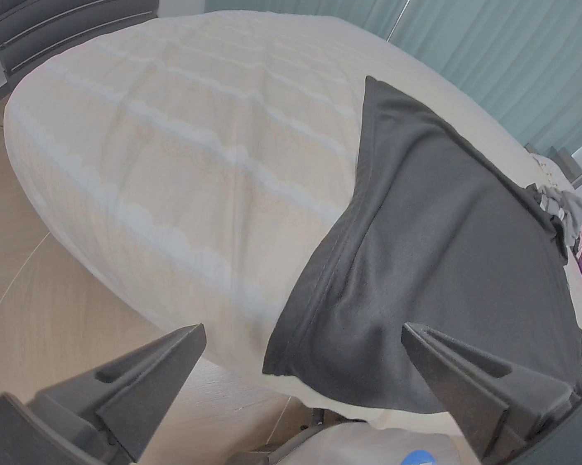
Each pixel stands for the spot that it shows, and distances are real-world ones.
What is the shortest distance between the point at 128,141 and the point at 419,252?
0.240 m

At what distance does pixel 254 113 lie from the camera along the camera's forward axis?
0.183 meters

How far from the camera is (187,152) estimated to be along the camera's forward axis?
0.145m

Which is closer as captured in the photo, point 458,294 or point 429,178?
point 458,294

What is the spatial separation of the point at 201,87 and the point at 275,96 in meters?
0.079

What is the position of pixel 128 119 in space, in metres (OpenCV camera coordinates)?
(-0.139, -0.094, 0.144)

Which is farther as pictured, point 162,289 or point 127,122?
point 127,122

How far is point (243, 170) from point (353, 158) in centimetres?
10.5

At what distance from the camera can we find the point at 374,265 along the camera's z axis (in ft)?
0.438

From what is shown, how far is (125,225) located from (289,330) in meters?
0.117

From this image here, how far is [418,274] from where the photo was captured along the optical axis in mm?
139

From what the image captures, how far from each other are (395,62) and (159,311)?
0.853m

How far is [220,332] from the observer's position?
117 mm

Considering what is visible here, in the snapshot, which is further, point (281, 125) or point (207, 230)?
point (281, 125)

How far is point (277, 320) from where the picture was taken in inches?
4.39

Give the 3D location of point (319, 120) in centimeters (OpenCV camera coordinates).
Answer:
(2.9, -11.8, 20.9)

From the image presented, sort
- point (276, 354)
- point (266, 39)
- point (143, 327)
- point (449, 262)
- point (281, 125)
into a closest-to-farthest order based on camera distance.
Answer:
point (276, 354), point (449, 262), point (281, 125), point (266, 39), point (143, 327)

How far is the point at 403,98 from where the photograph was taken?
30.5 cm

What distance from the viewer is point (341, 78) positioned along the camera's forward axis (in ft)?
0.931

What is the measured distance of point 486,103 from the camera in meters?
1.011

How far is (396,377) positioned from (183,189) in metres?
0.179

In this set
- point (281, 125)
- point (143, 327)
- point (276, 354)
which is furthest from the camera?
point (143, 327)

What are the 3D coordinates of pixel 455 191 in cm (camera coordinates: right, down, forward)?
(19.7, -4.8, 21.4)
